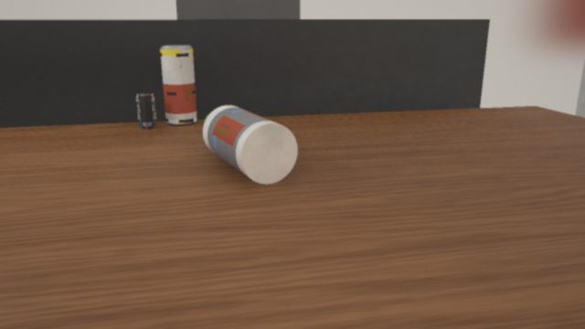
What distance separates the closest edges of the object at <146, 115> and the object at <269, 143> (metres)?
0.17

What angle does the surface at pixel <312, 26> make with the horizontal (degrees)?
90

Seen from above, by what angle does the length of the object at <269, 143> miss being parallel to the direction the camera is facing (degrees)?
28

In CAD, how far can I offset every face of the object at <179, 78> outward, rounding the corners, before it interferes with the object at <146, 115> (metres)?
0.02

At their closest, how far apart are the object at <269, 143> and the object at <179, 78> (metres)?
0.16

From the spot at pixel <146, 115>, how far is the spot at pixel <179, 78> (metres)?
0.08

